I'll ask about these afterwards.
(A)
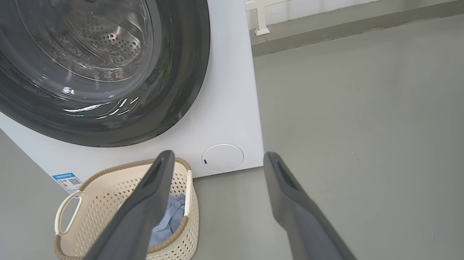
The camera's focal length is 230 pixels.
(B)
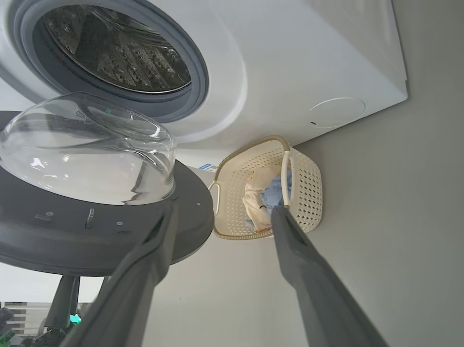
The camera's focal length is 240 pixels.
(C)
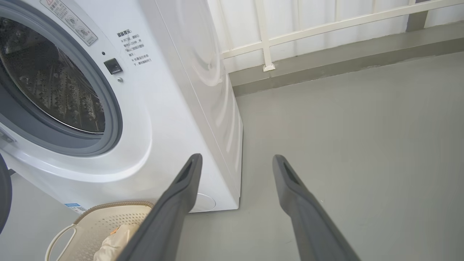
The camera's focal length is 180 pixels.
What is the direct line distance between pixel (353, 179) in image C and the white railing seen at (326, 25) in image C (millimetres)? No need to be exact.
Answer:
~792 mm
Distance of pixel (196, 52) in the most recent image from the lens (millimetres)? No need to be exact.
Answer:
~357 mm
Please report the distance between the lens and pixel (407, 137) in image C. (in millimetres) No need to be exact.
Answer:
~512 mm
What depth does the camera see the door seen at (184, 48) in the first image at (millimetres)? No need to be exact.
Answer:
~340 mm
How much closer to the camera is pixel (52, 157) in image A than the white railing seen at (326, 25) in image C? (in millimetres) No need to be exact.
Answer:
375 mm
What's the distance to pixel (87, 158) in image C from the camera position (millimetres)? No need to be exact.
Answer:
~418 mm
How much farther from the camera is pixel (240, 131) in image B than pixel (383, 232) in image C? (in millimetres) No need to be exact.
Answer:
175 mm
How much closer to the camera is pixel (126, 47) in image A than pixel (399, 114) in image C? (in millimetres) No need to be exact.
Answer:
185 mm
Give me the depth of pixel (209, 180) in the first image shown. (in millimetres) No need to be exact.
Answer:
~610 mm
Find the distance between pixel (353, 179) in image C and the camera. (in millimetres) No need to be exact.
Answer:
~472 mm
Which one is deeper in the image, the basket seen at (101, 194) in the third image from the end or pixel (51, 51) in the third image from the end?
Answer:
the basket seen at (101, 194) in the third image from the end
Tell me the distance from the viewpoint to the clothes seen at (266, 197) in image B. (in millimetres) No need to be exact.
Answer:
~500 mm
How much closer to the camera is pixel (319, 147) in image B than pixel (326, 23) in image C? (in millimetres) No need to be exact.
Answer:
333 mm
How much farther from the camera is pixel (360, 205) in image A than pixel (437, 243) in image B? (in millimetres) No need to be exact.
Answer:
142 mm
